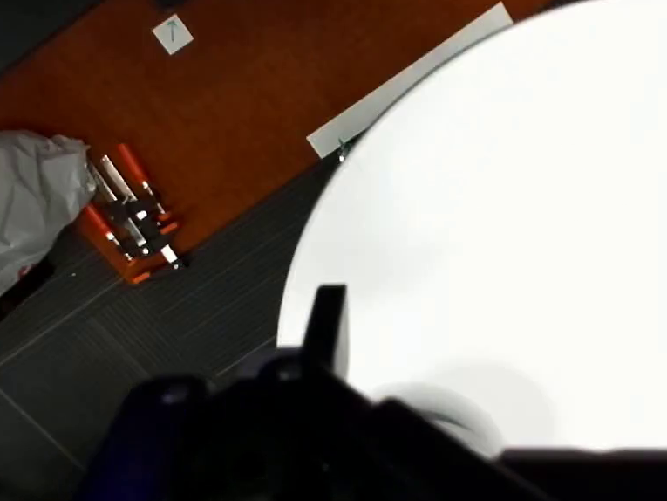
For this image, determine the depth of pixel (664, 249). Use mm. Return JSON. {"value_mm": 503}
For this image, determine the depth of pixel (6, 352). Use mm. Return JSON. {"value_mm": 1328}
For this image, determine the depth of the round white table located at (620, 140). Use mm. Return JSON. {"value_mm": 474}
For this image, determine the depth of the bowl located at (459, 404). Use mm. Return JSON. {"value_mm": 548}
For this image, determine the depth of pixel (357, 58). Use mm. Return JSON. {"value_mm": 1169}
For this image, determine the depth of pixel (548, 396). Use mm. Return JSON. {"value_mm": 547}
